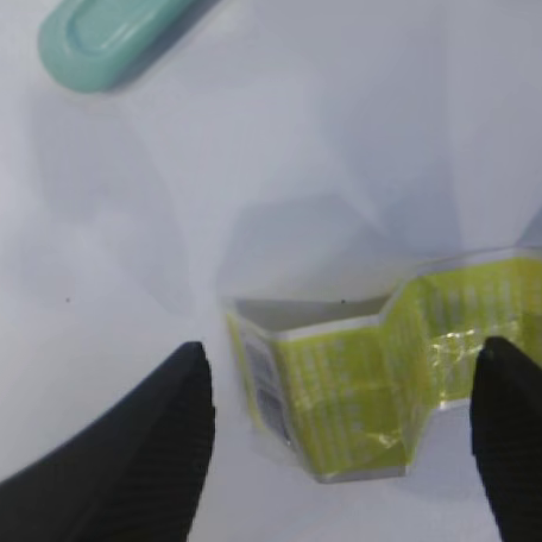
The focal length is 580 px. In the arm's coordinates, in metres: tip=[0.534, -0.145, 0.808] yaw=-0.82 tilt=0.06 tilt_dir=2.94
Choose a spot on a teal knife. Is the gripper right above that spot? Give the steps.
Teal knife: pixel (117, 25)
Spot straight below the gripper: (338, 357)
Error right in the image ≈ -0.041 m
Error up in the image ≈ 0.063 m
Image right, in the arm's axes = (cos(yaw), sin(yaw)) = (cos(-0.82), sin(-0.82)) = (0.682, -0.731)
Image up, in the arm's axes = (-sin(yaw), cos(yaw)) = (0.731, 0.682)
Move = error right · image right + error up · image up = -0.041 · (0.682, -0.731) + 0.063 · (0.731, 0.682) = (0.018, 0.073) m
Goal = tip + move = (0.534, -0.145) + (0.018, 0.073) = (0.552, -0.072) m
Distance to move = √(0.018² + 0.073²) = 0.075 m
Lined up (within 0.02 m)? 0.075 ≥ 0.02, so no
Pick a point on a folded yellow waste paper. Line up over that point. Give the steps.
Folded yellow waste paper: pixel (460, 352)
Spot straight below the gripper: (338, 357)
Error right in the image ≈ 0.028 m
Error up in the image ≈ -0.007 m
Image right, in the arm's axes = (cos(yaw), sin(yaw)) = (cos(-0.82), sin(-0.82)) = (0.682, -0.731)
Image up, in the arm's axes = (-sin(yaw), cos(yaw)) = (0.731, 0.682)
Move = error right · image right + error up · image up = 0.028 · (0.682, -0.731) + (-0.007) · (0.731, 0.682) = (0.014, -0.025) m
Goal = tip + move = (0.534, -0.145) + (0.014, -0.025) = (0.548, -0.170) m
Distance to move = √(0.014² + (-0.025)²) = 0.029 m
Lined up to begin with (within 0.02 m)? 0.029 ≥ 0.02, so no
